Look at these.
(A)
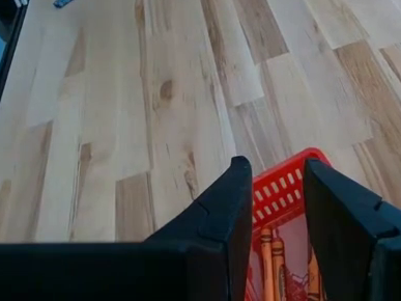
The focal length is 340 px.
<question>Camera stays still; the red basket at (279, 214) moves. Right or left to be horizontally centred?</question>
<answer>left</answer>
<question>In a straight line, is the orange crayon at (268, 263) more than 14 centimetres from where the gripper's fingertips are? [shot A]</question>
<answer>yes</answer>
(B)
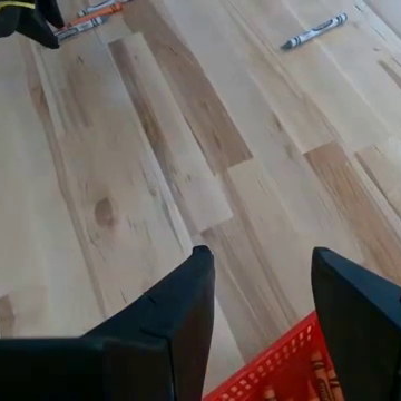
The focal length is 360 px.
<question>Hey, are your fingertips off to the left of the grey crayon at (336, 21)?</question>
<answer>yes</answer>
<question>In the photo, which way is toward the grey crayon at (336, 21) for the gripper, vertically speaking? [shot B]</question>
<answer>up</answer>
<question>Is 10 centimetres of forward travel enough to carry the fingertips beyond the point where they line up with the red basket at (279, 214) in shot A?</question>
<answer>no</answer>
